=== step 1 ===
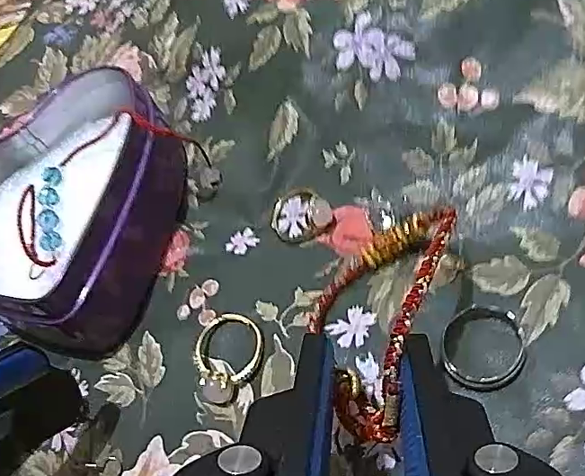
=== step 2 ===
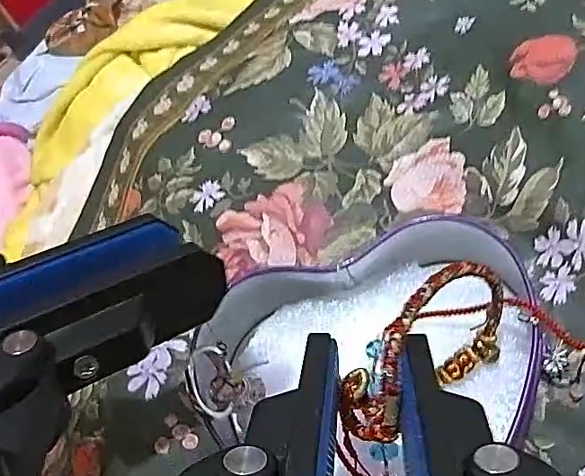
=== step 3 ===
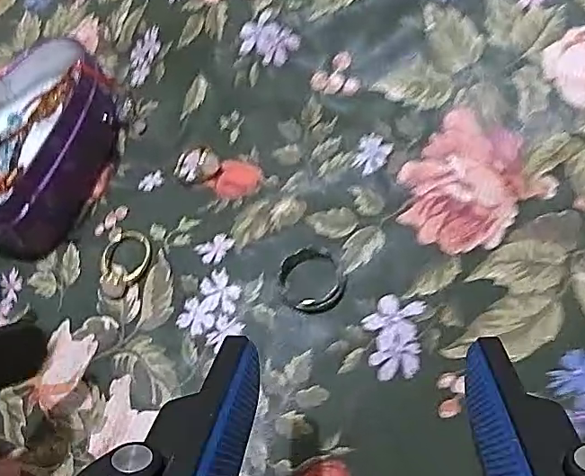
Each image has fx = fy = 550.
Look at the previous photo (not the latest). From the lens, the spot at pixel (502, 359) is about 0.14 m away.
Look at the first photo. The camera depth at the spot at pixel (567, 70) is 0.15 m.
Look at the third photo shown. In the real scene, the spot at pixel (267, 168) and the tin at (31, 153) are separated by 0.10 m, point to point.
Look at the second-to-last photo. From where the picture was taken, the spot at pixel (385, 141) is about 0.22 m away.
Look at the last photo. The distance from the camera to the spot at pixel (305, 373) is 0.17 m.
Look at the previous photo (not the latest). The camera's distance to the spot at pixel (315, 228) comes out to 0.21 m.
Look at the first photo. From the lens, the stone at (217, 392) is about 0.15 m away.
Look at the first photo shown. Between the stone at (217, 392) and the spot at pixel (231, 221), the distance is 0.06 m.
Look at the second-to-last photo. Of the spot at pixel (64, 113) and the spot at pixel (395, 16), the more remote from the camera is the spot at pixel (64, 113).
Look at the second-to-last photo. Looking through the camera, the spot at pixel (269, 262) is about 0.21 m away.
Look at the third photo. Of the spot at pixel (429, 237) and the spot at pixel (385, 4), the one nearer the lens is the spot at pixel (429, 237).
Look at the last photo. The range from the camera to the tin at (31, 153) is 0.21 m.
